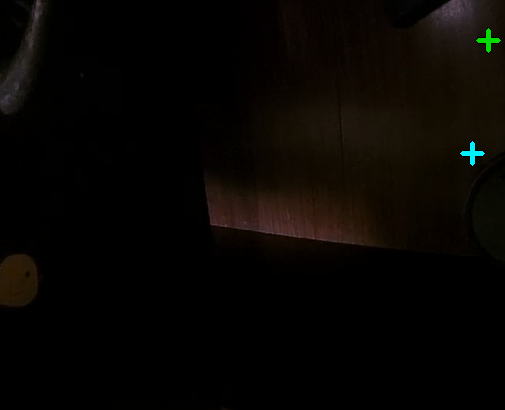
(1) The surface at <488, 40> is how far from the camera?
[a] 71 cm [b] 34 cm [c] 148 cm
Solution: b
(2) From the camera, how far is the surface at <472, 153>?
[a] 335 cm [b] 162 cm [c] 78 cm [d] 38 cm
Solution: d
